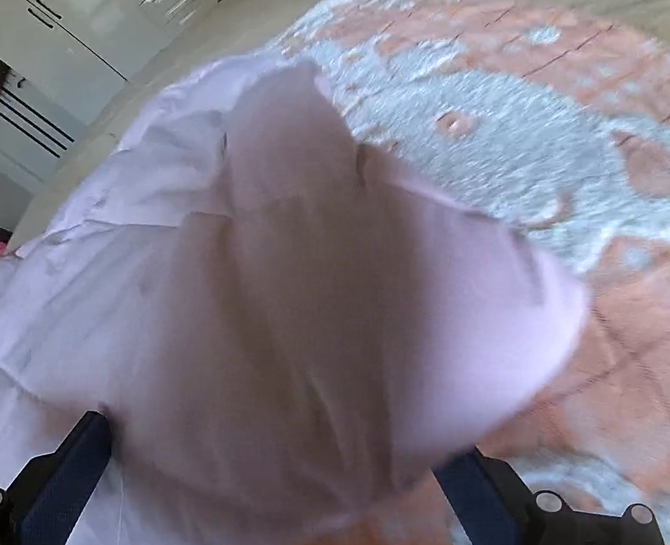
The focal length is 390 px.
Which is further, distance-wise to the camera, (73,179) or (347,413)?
(73,179)

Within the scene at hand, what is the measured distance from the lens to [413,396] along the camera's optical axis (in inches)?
3.59

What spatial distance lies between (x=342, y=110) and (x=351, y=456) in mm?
235

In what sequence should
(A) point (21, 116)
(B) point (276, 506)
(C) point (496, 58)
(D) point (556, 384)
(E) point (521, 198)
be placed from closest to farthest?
(B) point (276, 506)
(D) point (556, 384)
(E) point (521, 198)
(C) point (496, 58)
(A) point (21, 116)

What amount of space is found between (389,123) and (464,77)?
6.0 cm

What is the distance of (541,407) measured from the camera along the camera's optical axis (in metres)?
0.11

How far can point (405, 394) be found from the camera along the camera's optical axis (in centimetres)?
9.2

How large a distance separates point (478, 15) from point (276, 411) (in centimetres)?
32.2

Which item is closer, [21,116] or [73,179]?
[73,179]

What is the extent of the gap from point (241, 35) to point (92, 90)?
1.96 metres

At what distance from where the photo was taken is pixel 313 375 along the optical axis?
9.6cm

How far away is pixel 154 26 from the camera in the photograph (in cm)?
178.9

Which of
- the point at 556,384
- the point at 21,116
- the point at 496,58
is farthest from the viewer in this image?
the point at 21,116

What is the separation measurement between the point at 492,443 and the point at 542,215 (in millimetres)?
90

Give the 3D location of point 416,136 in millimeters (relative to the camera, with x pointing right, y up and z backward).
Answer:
(48, 77, -208)

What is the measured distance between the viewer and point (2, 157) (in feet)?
7.19

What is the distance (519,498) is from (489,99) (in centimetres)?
19.9

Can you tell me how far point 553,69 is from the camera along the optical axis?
181 mm

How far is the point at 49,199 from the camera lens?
82.8cm

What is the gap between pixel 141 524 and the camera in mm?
84

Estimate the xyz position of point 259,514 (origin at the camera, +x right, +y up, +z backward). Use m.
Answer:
(-0.018, -0.062, -0.085)

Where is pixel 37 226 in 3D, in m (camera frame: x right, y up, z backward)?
(-0.708, 0.133, -0.739)

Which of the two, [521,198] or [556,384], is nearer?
[556,384]
